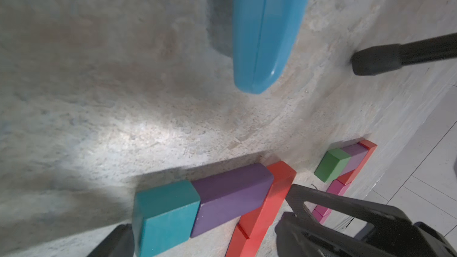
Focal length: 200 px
Relative to the jaws, the side-to-side position of the small green block seen at (335, 159) is 13.2 centimeters right.
The purple block seen at (233, 191) is positioned to the gripper's right.
The camera's distance to the small green block seen at (335, 159) comes out to 20.7 centimeters.
Going by the hand-eye camera, the hand must shift toward the teal block seen at (166, 205) up.
